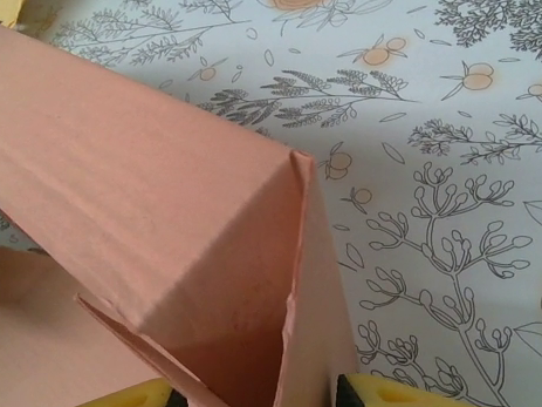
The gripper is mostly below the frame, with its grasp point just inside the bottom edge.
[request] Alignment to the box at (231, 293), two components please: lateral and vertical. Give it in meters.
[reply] 0.006 metres to the left, 0.028 metres up
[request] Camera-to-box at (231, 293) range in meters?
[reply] 0.077 metres
